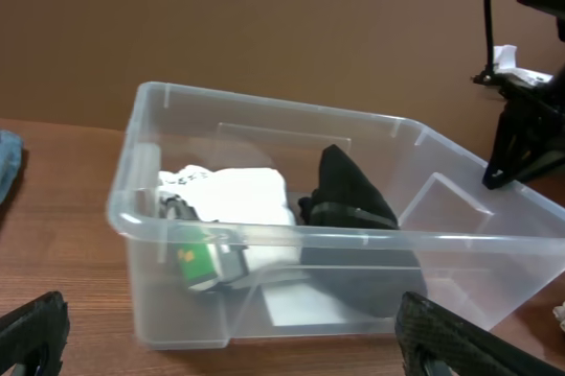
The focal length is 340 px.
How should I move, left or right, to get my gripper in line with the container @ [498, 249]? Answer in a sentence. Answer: The lateral correction needed for the container @ [498, 249] is to the right.
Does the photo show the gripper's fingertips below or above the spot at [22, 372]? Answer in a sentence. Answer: In the photo, the gripper's fingertips are above the spot at [22, 372].
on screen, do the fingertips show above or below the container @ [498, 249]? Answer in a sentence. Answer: The fingertips appear below the container @ [498, 249] in the image.
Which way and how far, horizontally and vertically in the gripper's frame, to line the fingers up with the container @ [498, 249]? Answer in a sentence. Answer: The in-plane displacement from the gripper axis to the container @ [498, 249] amounts to 7.0 in to the right and 2.5 in down.
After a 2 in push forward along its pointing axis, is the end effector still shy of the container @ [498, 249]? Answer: yes
